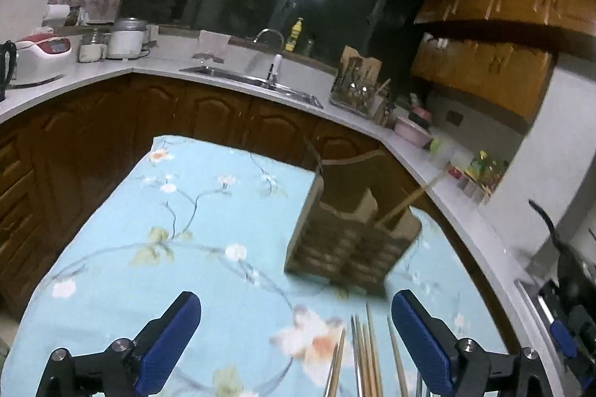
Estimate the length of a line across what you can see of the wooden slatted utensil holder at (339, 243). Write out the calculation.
Physical span ≈ 18.8 cm
Edge pixels: (337, 283), (385, 155)
Span in the image = √((385 - 337)² + (283 - 155)²) = 137 px
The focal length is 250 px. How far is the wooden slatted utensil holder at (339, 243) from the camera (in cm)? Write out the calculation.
Distance = focal length · physical span / span in the image = 250 · 18.8 / 137 = 34.3 cm
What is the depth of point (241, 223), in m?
0.392
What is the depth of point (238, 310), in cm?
27.2
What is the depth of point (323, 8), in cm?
134.3
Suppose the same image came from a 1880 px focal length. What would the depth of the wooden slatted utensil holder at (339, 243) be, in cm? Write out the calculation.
Distance = focal length · physical span / span in the image = 1880 · 18.8 / 137 = 258.0 cm
